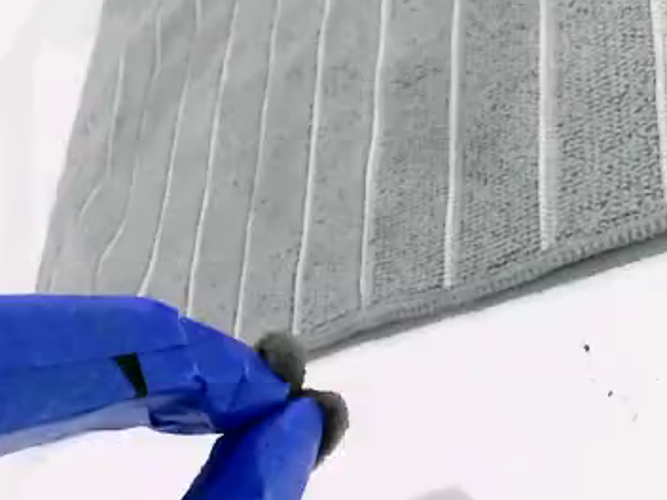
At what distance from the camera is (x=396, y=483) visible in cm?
18.0

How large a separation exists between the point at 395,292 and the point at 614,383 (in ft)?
0.209

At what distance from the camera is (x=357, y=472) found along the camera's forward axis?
0.191m

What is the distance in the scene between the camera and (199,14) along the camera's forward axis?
36.9 centimetres

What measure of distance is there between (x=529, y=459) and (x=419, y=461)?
27mm

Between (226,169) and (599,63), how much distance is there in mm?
144

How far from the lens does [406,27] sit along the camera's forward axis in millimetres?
246

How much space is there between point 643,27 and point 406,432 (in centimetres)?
9.9

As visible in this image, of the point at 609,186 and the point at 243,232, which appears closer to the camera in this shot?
the point at 609,186

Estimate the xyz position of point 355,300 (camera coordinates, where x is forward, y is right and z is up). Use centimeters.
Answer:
(21.4, 0.5, -1.3)

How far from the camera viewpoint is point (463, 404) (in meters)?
0.176

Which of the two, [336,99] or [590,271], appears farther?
[336,99]

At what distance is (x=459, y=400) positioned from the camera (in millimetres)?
177

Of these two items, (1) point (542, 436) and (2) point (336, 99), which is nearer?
(1) point (542, 436)

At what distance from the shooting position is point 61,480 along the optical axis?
0.964 feet

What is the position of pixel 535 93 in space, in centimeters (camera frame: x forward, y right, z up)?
(19.7, 4.6, 3.6)

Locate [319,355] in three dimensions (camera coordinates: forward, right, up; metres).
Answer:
(0.217, -0.004, -0.027)

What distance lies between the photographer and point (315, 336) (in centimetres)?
22.1

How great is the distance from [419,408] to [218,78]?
0.188 metres

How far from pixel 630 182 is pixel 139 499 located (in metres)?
0.169

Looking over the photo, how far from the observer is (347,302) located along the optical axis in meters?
0.216
